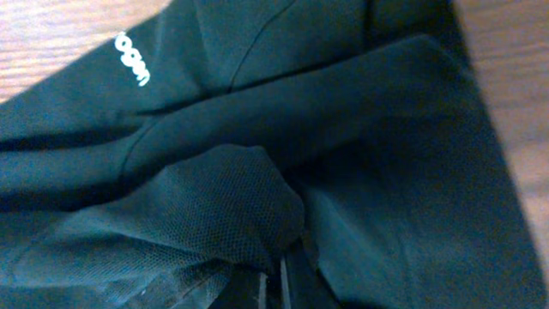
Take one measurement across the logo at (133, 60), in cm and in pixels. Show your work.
Physical span ≈ 3.7 cm
Endpoints: (117, 36), (147, 82)
Apparent span = √((147 - 117)² + (82 - 36)²) = 55 px
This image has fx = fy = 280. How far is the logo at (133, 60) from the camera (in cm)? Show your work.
Distance from the camera = focal length · physical span / apparent span = 280 · 3.7 / 55 = 18.8 cm
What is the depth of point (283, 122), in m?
0.161
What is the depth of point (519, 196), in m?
0.142
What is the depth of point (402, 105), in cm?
15.2
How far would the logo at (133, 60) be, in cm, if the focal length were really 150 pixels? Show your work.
Distance from the camera = focal length · physical span / apparent span = 150 · 3.7 / 55 = 10.1 cm
